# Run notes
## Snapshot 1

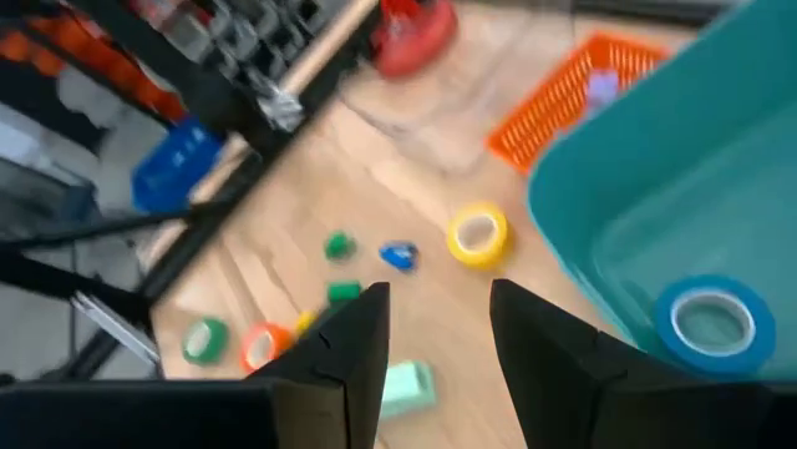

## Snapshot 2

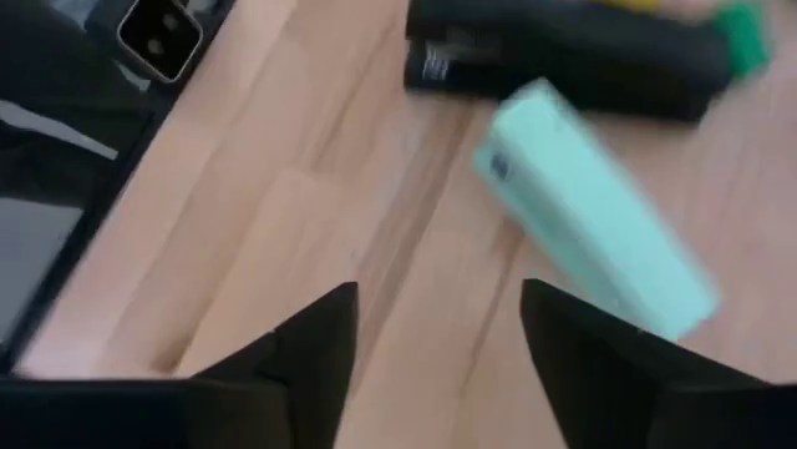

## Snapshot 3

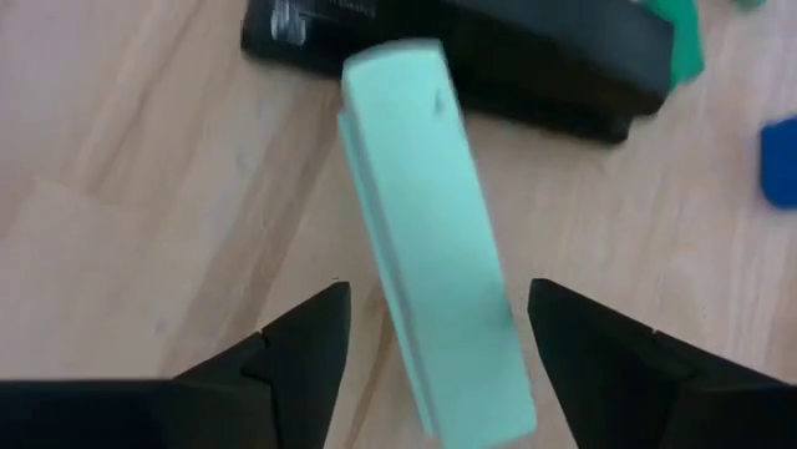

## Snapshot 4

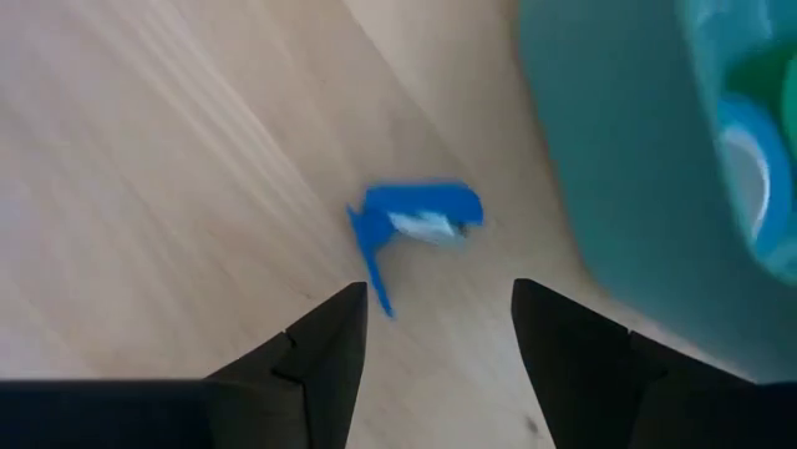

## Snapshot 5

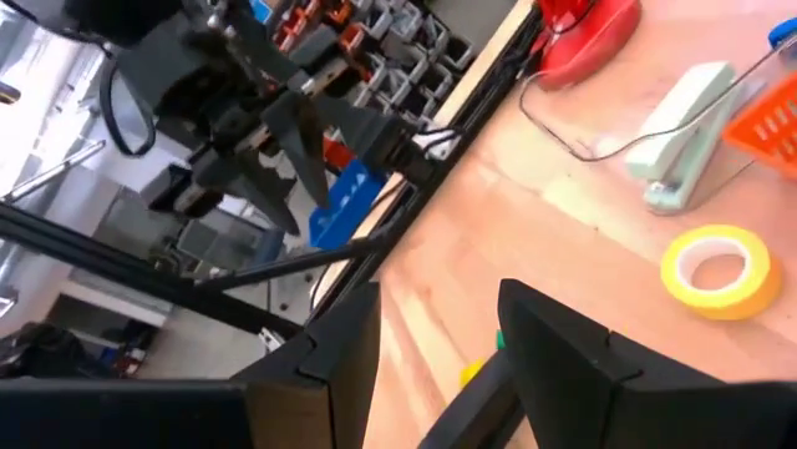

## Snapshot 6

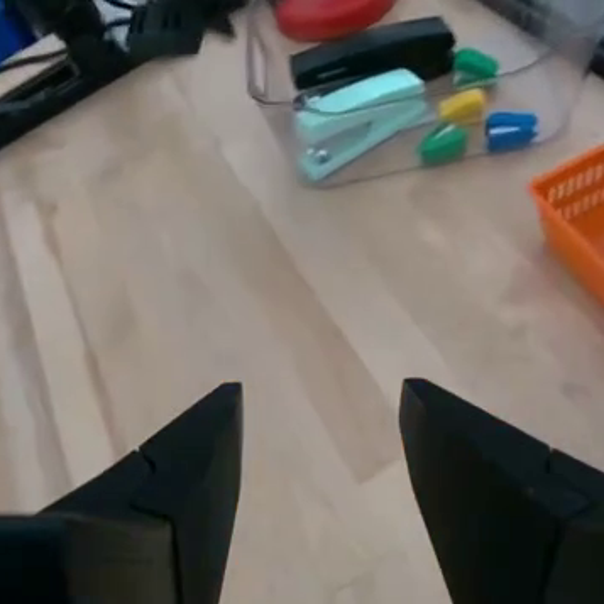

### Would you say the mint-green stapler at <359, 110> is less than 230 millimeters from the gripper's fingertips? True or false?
False.

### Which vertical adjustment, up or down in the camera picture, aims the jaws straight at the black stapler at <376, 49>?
up

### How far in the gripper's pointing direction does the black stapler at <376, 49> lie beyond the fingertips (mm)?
430

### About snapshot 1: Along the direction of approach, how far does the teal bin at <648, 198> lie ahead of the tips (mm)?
229

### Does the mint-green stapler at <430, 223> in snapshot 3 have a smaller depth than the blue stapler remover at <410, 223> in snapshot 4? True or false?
True.

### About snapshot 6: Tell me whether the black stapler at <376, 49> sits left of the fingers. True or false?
False.

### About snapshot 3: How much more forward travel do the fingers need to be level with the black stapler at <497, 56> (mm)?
41

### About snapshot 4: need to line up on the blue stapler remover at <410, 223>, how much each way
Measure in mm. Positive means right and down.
(-7, -10)

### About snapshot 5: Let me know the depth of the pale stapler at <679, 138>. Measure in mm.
305

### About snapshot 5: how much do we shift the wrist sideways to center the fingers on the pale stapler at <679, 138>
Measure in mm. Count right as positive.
203

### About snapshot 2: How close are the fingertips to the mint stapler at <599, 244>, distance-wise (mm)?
80

